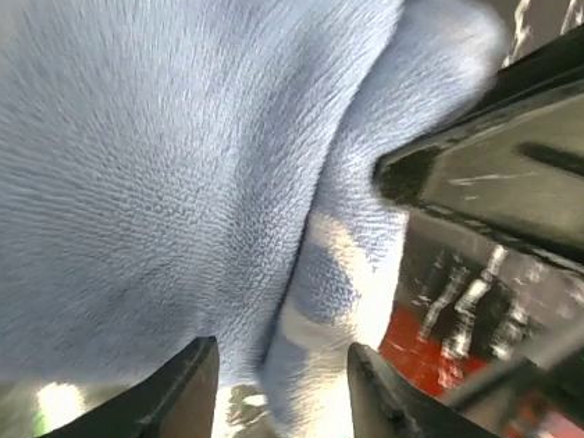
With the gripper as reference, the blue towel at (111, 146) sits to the left.
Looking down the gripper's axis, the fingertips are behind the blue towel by 21 mm.
